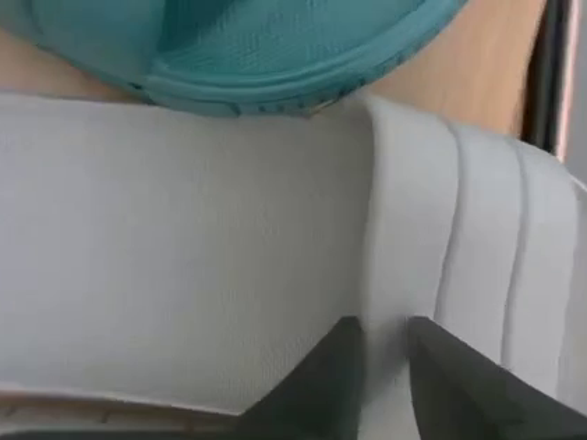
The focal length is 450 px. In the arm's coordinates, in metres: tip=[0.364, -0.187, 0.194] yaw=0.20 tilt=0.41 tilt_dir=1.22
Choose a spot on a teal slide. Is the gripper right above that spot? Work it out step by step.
Teal slide: at (227, 57)
Going straight down, the gripper lands at: (388, 330)
Offset right in the picture ≈ -0.039 m
Offset up in the picture ≈ 0.066 m
Picture right, in the arm's axes = (cos(yaw), sin(yaw)) = (cos(0.20), sin(0.20)) = (0.980, 0.199)
Picture up, in the arm's axes = (-sin(yaw), cos(yaw)) = (-0.199, 0.980)
Move = offset right · picture right + offset up · picture up = -0.039 · (0.980, 0.199) + 0.066 · (-0.199, 0.980) = (-0.051, 0.057) m
Goal = tip + move = (0.364, -0.187) + (-0.051, 0.057) = (0.313, -0.130) m
Distance to move = √((-0.051)² + 0.057²) = 0.076 m
Lined up (within 0.02 m)? 0.076 ≥ 0.02, so no
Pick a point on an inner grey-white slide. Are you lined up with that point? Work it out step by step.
Inner grey-white slide: at (147, 244)
Going straight down, the gripper lands at: (388, 330)
Offset right in the picture ≈ -0.060 m
Offset up in the picture ≈ 0.020 m
Picture right, in the arm's axes = (cos(yaw), sin(yaw)) = (cos(0.20), sin(0.20)) = (0.980, 0.199)
Picture up, in the arm's axes = (-sin(yaw), cos(yaw)) = (-0.199, 0.980)
Move = offset right · picture right + offset up · picture up = -0.060 · (0.980, 0.199) + 0.020 · (-0.199, 0.980) = (-0.063, 0.008) m
Goal = tip + move = (0.364, -0.187) + (-0.063, 0.008) = (0.301, -0.179) m
Distance to move = √((-0.063)² + 0.008²) = 0.064 m
Lined up (within 0.02 m)? 0.064 ≥ 0.02, so no
